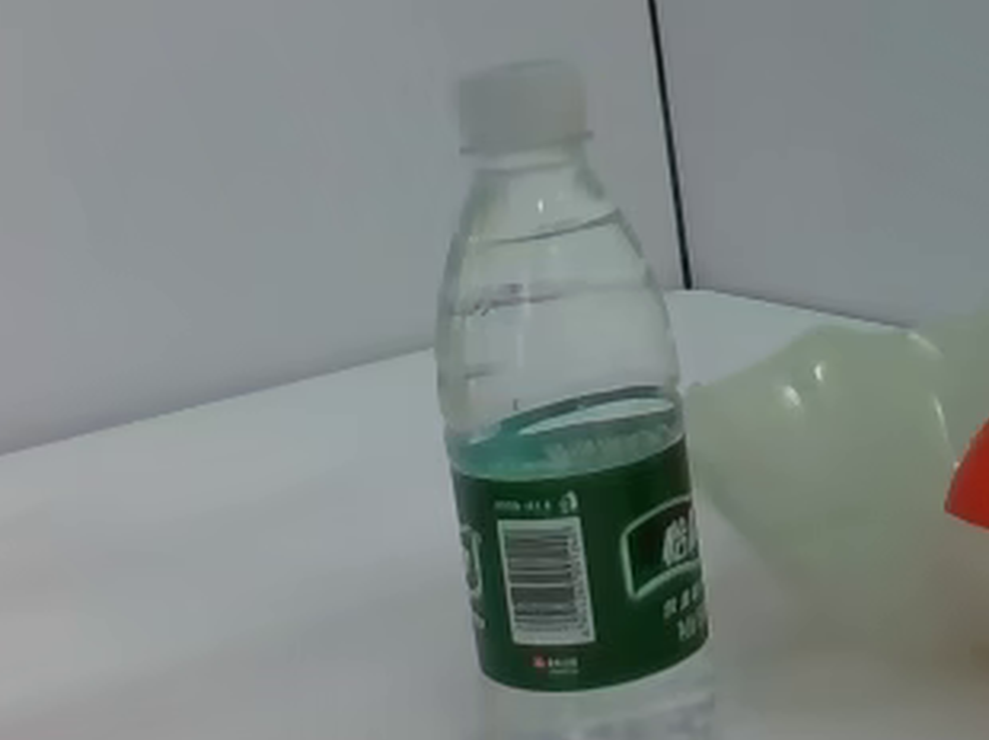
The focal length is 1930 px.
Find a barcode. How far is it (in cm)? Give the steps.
Pixel: (540, 550)
Endpoints: (538, 520), (553, 647)
Span in the image = √((553 - 538)² + (647 - 520)²) = 128 px
Actual span ≈ 3.1 cm
Distance = focal length × actual span / span in the image = 1930 × 3.1 / 128 = 46.7 cm
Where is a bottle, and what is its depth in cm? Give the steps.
Pixel: (553, 333)
Endpoints: (448, 441), (680, 414)
Span in the image = √((680 - 448)² + (441 - 414)²) = 234 px
Actual span ≈ 5.7 cm
Distance = focal length × actual span / span in the image = 1930 × 5.7 / 234 = 47.0 cm
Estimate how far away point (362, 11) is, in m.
0.972
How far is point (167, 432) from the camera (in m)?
0.891
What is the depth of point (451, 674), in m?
0.560
